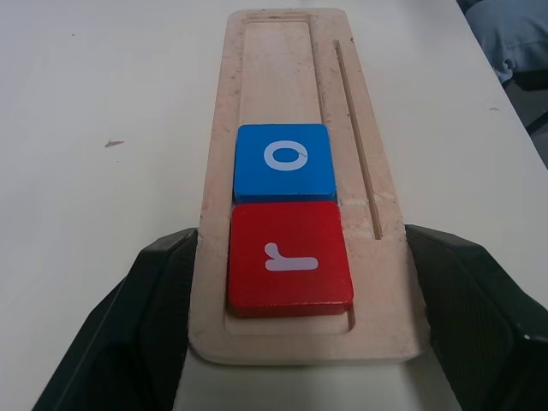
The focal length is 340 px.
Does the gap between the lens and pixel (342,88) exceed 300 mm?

Nope

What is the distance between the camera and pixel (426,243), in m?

The camera is 0.088 m from pixel (426,243).

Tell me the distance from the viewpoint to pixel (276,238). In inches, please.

Around 3.7 in.

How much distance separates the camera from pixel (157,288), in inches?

Maybe 2.7 in.

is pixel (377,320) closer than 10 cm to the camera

Yep

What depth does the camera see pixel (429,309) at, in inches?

Estimated at 3.4 in.

